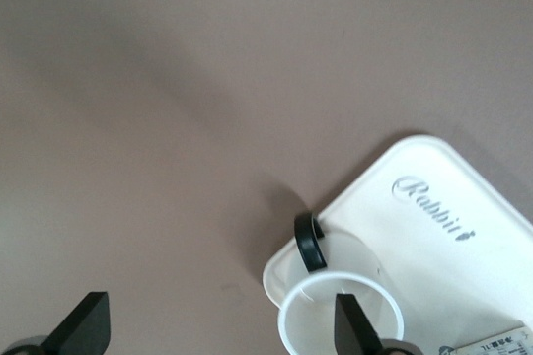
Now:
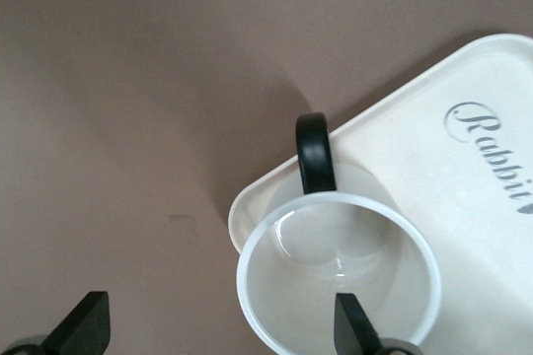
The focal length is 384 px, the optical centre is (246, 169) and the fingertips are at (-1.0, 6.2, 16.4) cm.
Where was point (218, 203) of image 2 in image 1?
[253, 272]
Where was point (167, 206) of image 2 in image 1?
[217, 279]
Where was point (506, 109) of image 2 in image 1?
[430, 177]
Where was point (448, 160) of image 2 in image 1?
[401, 216]
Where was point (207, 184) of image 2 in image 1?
[242, 259]
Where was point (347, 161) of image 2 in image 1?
[335, 229]
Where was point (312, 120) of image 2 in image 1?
[303, 219]
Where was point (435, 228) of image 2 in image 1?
[405, 263]
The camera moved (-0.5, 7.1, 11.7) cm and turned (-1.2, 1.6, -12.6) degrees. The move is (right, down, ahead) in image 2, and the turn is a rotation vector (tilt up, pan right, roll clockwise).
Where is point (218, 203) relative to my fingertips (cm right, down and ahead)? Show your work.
In image 1: (253, 272)
Lens distortion: small
With the camera's turn undone = (253, 272) rotated by (1.2, -1.6, 12.6) degrees = (221, 261)
Disparity in y = 261 - 203 = 58 px
Pixels from centre = 261 - 169 = 92 px
Depth = (focal length * move down - pixels from centre * move ahead) / disparity = (384 * 7.1 - 92 * 11.7) / 58 = (2726.4 - 1076.4) / 58 = 1650 / 58 = 28.4 cm
Right of the camera = (x - centre x) * depth / focal length = (218 - 246) * 28.4 / 384 = -2.1 cm
Down from the camera = (y - centre y) * depth / focal length = (203 - 169) * 28.4 / 384 = 2.5 cm
From the fingertips = (right, down, depth) - fingertips = (-2.1, 2.5, 28.4) - (-1.0, 6.2, 16.4) = (-1.1, -3.7, 12.0) cm
Between the fingers? no
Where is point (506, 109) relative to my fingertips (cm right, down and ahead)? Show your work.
In image 1: (430, 177)
Lens distortion: small
With the camera's turn undone = (430, 177) rotated by (1.2, -1.6, 12.6) degrees = (412, 207)
Disparity in y = 207 - 109 = 98 px
Pixels from centre = 207 - 169 = 38 px
Depth = (focal length * move down - pixels from centre * move ahead) / disparity = (384 * 7.1 - 38 * 11.7) / 98 = (2726.4 - 444.6) / 98 = 2281.8 / 98 = 23.3 cm
Right of the camera: about 16.0 cm
Down from the camera: about -3.7 cm
From the fingertips = (right, down, depth) - fingertips = (16.0, -3.7, 23.3) - (-1.0, 6.2, 16.4) = (17.0, -9.9, 6.9) cm
Between the fingers? no
